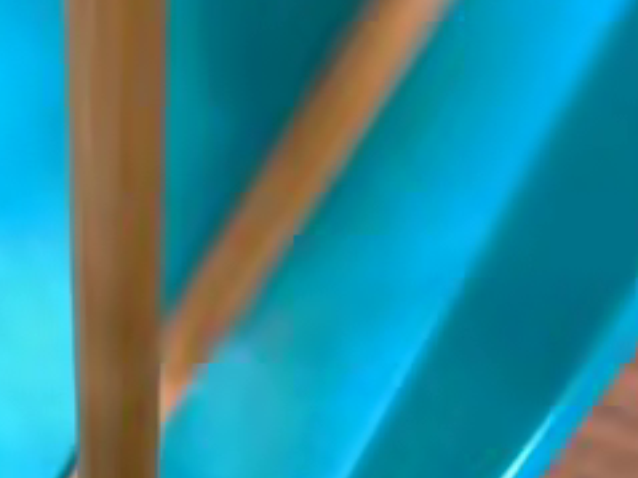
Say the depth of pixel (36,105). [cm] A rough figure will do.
10
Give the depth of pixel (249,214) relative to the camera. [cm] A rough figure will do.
11
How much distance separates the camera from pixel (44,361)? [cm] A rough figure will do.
12
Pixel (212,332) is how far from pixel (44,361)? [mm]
25
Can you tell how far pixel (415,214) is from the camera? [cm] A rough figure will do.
11
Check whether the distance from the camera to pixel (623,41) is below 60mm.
No
